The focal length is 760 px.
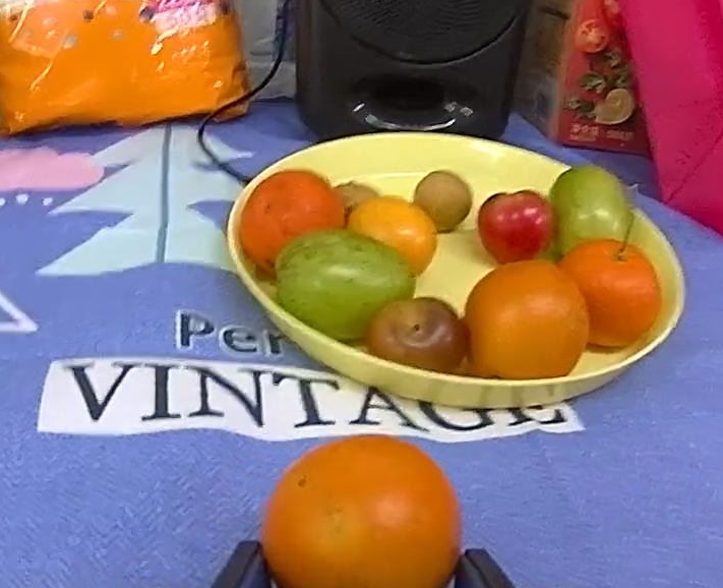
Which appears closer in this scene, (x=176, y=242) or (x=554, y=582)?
(x=554, y=582)

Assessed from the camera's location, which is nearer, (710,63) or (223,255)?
(223,255)

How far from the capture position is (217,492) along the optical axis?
192 mm

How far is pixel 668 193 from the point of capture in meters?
0.374

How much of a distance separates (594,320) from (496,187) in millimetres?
122

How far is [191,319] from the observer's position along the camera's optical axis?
260mm

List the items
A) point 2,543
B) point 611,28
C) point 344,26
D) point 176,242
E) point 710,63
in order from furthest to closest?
point 611,28 → point 344,26 → point 710,63 → point 176,242 → point 2,543

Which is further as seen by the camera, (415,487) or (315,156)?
(315,156)

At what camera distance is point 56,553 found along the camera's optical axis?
167 mm

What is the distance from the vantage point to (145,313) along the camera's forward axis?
260 mm

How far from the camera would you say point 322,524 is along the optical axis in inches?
5.21

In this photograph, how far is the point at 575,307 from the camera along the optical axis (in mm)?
238

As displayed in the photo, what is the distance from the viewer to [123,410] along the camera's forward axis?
0.696 feet

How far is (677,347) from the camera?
0.920 ft

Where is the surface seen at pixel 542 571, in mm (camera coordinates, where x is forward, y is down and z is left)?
(183, 71, -47)

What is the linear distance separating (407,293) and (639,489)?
3.93 inches

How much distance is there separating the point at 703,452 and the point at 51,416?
0.207 metres

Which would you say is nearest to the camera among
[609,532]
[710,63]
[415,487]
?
[415,487]

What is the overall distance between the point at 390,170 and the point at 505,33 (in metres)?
0.105

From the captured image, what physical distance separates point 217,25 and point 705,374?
1.016 ft

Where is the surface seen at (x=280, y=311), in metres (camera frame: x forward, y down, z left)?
(0.250, 0.006, 0.027)

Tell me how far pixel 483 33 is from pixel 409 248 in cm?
17.0

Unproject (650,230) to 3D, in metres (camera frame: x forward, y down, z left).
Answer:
(0.320, -0.030, -0.128)
